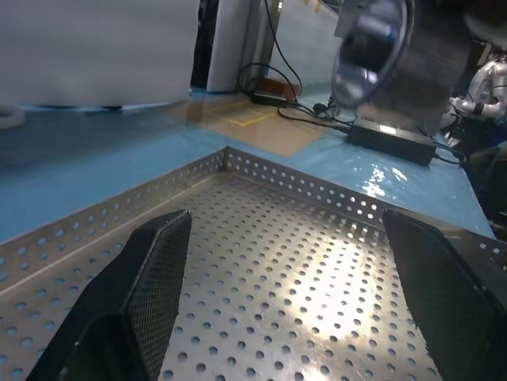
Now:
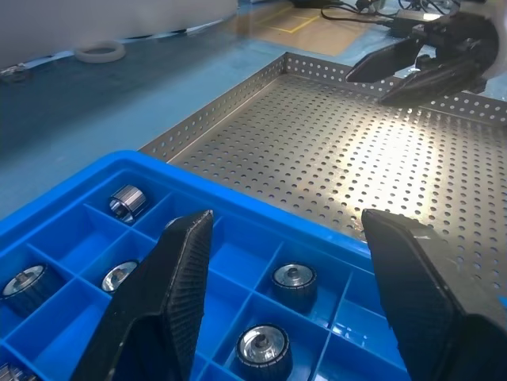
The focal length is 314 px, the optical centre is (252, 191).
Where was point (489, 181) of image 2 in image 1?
out of view
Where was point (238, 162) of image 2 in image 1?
hidden
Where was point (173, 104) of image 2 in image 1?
[50, 199]
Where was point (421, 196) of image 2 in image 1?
out of view
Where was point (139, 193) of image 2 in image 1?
out of view
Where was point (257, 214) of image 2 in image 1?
out of view
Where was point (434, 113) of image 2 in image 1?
hidden
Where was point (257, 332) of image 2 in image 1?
out of view
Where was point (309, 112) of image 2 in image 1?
[244, 228]
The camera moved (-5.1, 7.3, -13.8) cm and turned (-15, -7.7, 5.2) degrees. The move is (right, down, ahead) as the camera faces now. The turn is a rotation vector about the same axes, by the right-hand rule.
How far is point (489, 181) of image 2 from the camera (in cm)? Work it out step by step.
In image 1: out of view, so can't triangulate
Depth ~ 36.8 cm
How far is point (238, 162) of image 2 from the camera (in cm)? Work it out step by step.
In image 1: hidden, so can't triangulate
Depth ~ 38.8 cm
